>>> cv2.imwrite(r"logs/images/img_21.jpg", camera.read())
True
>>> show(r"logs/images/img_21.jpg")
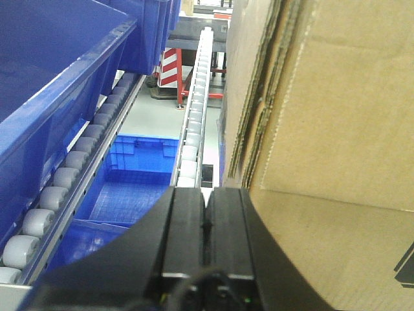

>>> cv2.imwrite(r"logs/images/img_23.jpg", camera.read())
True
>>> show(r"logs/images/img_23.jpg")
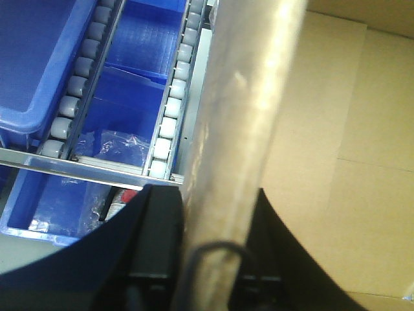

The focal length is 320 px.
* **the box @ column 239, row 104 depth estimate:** 2.8 inches
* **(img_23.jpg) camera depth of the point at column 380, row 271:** 13.1 inches
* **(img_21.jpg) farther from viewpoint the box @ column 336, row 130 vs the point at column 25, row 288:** the point at column 25, row 288
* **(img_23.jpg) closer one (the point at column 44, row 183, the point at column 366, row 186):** the point at column 366, row 186
